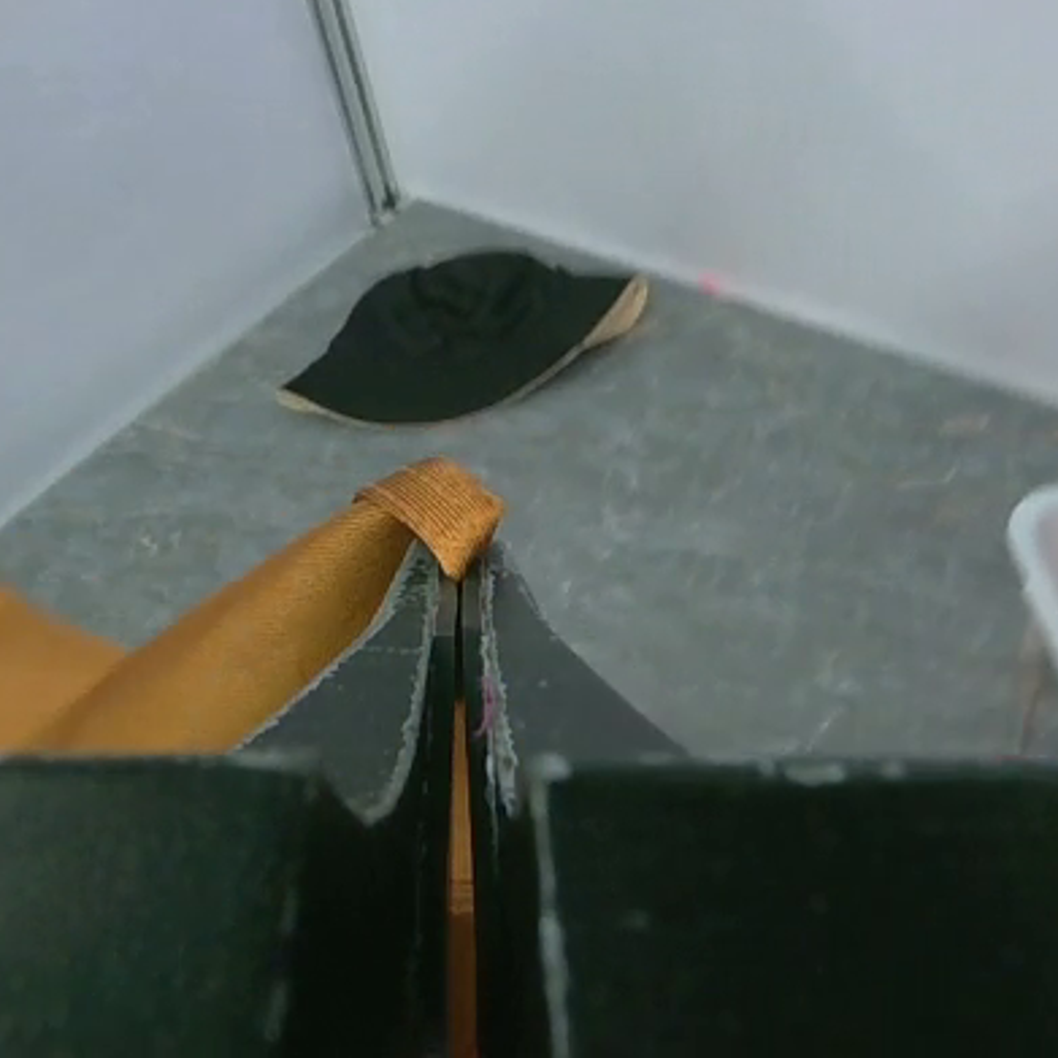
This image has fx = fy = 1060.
In real life, the floppy black fabric hat is about 32.2 cm long.
